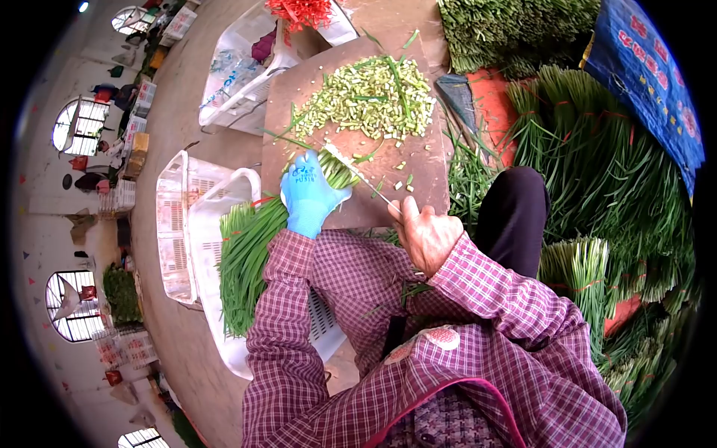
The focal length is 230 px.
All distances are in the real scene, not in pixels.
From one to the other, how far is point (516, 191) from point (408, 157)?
0.194m

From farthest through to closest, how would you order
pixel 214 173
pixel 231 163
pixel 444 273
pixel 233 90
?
pixel 231 163 > pixel 214 173 > pixel 233 90 > pixel 444 273

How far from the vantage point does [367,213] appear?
404mm

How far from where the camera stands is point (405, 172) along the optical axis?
371mm

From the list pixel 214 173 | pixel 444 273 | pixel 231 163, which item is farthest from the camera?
pixel 231 163

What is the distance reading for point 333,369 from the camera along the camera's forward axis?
845mm

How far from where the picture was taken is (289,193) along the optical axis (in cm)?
34.6

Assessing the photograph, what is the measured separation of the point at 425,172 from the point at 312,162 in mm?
181

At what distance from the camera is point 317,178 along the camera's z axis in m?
0.340

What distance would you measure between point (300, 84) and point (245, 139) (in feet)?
2.458

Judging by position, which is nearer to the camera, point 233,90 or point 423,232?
point 423,232

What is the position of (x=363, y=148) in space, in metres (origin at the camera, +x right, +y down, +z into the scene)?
(0.005, -0.128, 0.407)

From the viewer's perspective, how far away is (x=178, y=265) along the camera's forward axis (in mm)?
948

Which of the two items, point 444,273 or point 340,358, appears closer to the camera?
point 444,273

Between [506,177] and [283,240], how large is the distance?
1.230 ft

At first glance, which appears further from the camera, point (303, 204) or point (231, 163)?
point (231, 163)

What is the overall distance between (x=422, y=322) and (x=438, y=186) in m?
0.275

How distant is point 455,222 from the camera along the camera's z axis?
27.3cm

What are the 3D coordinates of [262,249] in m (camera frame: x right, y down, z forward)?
(-0.181, 0.057, 0.393)

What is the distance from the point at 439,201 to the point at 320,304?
502mm

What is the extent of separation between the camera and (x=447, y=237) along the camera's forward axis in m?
0.261

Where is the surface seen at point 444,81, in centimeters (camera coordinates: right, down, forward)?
(29.9, -49.1, 67.0)

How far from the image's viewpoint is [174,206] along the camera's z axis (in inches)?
38.39
